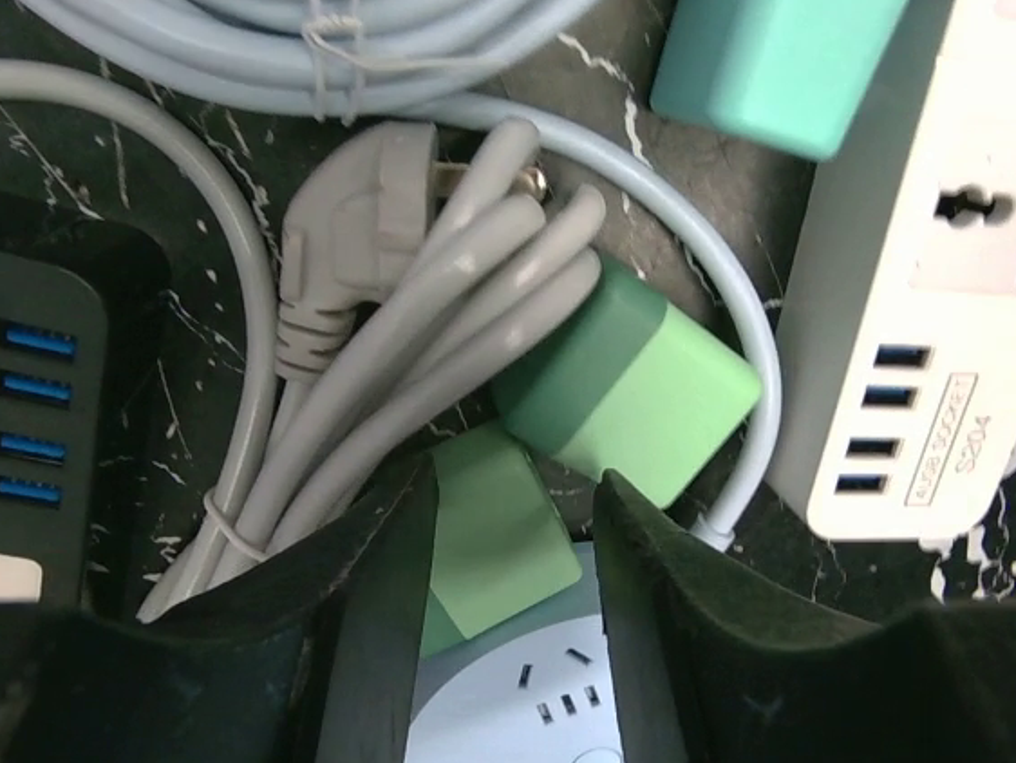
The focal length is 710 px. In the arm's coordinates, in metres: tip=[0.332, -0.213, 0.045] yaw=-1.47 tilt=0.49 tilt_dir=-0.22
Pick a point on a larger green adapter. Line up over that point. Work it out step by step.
Larger green adapter: pixel (639, 380)
Spot straight below the gripper: (511, 473)
Offset right in the image ≈ 0.026 m
Offset up in the image ≈ 0.019 m
Image right, in the arm's axes = (cos(yaw), sin(yaw)) = (cos(-1.47), sin(-1.47)) = (0.101, -0.995)
Image up, in the arm's axes = (-sin(yaw), cos(yaw)) = (0.995, 0.101)
Move = offset right × image right + offset up × image up = 0.026 × (0.101, -0.995) + 0.019 × (0.995, 0.101) = (0.022, -0.024) m
Target = tip + move = (0.332, -0.213) + (0.022, -0.024) = (0.354, -0.237) m
Length of the move = √(0.022² + (-0.024)²) = 0.033 m
Lined up before moving (within 0.02 m)? 0.033 ≥ 0.02, so no
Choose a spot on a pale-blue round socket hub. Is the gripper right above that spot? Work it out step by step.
Pale-blue round socket hub: pixel (543, 706)
Spot straight below the gripper: (511, 473)
Offset right in the image ≈ 0.007 m
Offset up in the image ≈ -0.065 m
Image right, in the arm's axes = (cos(yaw), sin(yaw)) = (cos(-1.47), sin(-1.47)) = (0.101, -0.995)
Image up, in the arm's axes = (-sin(yaw), cos(yaw)) = (0.995, 0.101)
Move = offset right × image right + offset up × image up = 0.007 × (0.101, -0.995) + (-0.065) × (0.995, 0.101) = (-0.064, -0.014) m
Target = tip + move = (0.332, -0.213) + (-0.064, -0.014) = (0.268, -0.227) m
Length of the move = √((-0.064)² + (-0.014)²) = 0.066 m
Lined up (within 0.02 m)? 0.066 ≥ 0.02, so no
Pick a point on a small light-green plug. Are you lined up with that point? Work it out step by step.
Small light-green plug: pixel (494, 534)
Spot straight below the gripper: (511, 473)
Offset right in the image ≈ -0.003 m
Offset up in the image ≈ -0.014 m
Image right, in the arm's axes = (cos(yaw), sin(yaw)) = (cos(-1.47), sin(-1.47)) = (0.101, -0.995)
Image up, in the arm's axes = (-sin(yaw), cos(yaw)) = (0.995, 0.101)
Move = offset right × image right + offset up × image up = -0.003 × (0.101, -0.995) + (-0.014) × (0.995, 0.101) = (-0.014, 0.002) m
Target = tip + move = (0.332, -0.213) + (-0.014, 0.002) = (0.318, -0.211) m
Length of the move = √((-0.014)² + 0.002²) = 0.014 m
Lined up (within 0.02 m)? 0.014 < 0.02, so yes
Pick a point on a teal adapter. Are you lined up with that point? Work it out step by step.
Teal adapter: pixel (778, 28)
Spot straight below the gripper: (511, 473)
Offset right in the image ≈ 0.040 m
Offset up in the image ≈ 0.084 m
Image right, in the arm's axes = (cos(yaw), sin(yaw)) = (cos(-1.47), sin(-1.47)) = (0.101, -0.995)
Image up, in the arm's axes = (-sin(yaw), cos(yaw)) = (0.995, 0.101)
Move = offset right × image right + offset up × image up = 0.040 × (0.101, -0.995) + 0.084 × (0.995, 0.101) = (0.088, -0.031) m
Target = tip + move = (0.332, -0.213) + (0.088, -0.031) = (0.420, -0.244) m
Length of the move = √(0.088² + (-0.031)²) = 0.093 m
Lined up (within 0.02 m)? 0.093 ≥ 0.02, so no
